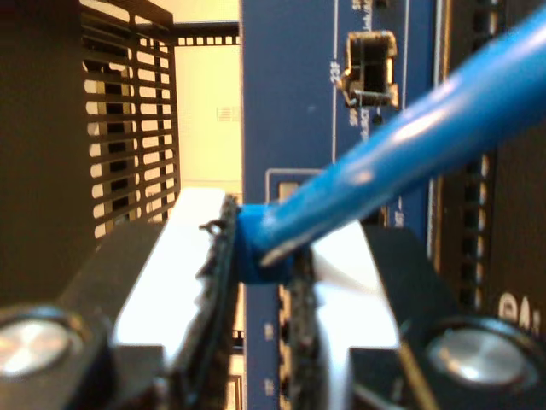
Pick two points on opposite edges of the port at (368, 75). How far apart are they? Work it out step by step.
Actual size ≈ 1.6 cm
Edges: (368, 32), (368, 106)
Apparent size = 106 - 32 = 74 px
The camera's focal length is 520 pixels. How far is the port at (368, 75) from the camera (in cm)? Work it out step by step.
Depth = focal length * actual size / apparent size = 520 * 1.6 / 74 = 11.2 cm
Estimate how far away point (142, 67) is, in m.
0.432
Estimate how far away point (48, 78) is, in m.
0.299
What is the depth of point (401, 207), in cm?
12.1
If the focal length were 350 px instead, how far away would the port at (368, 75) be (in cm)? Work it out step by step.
Depth = focal length * actual size / apparent size = 350 * 1.6 / 74 = 7.6 cm
